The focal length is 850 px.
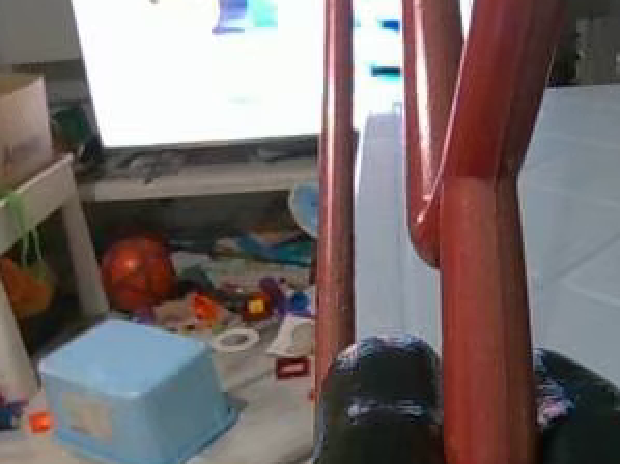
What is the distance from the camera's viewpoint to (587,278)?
374 mm

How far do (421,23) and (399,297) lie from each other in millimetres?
260

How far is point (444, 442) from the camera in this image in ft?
0.234

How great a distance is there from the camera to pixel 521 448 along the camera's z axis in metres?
0.068

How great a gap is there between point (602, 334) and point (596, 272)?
0.211 ft

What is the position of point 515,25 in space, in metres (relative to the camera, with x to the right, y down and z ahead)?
(0.021, -0.021, 0.086)

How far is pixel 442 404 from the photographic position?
0.076m

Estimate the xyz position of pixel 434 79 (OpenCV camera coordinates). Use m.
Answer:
(0.017, -0.021, 0.117)

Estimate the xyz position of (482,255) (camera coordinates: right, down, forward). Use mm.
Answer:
(17, 2, 82)

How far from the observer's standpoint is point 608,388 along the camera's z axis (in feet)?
0.250

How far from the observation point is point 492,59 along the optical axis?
87mm

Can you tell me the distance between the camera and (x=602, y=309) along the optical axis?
0.343 metres

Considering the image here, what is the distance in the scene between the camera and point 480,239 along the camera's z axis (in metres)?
0.084

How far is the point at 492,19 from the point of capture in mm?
87
